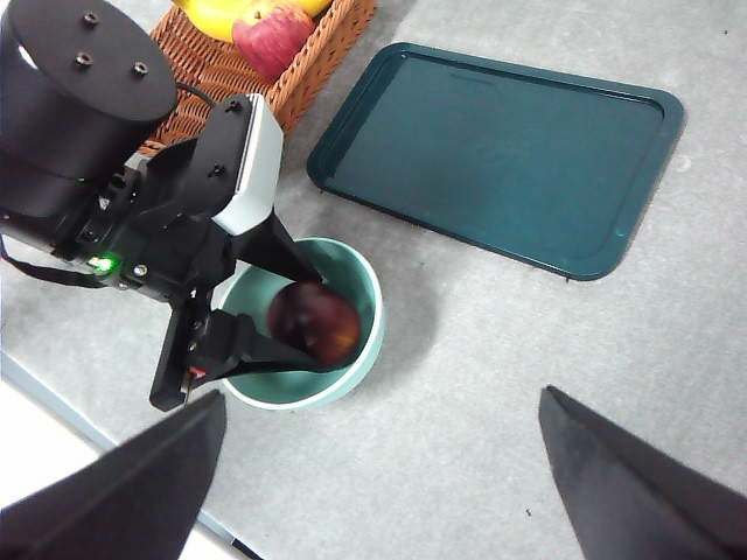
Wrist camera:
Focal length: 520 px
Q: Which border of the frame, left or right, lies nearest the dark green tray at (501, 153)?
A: right
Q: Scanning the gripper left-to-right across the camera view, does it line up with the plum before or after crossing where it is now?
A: before
